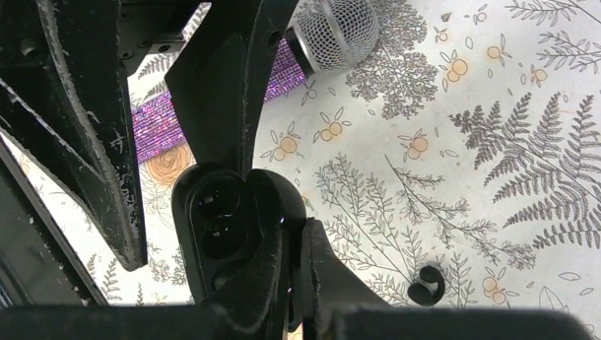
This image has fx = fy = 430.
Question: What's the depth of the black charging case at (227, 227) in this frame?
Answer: 0.149 m

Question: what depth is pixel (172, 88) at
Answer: 0.191 m

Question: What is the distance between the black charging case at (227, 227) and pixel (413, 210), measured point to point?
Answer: 0.182 m

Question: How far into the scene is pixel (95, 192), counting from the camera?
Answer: 0.149 m

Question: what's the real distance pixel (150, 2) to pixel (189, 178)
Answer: 0.063 m

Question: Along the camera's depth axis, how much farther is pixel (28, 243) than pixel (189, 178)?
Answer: 0.208 m

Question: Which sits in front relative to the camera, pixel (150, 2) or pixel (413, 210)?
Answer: pixel (150, 2)

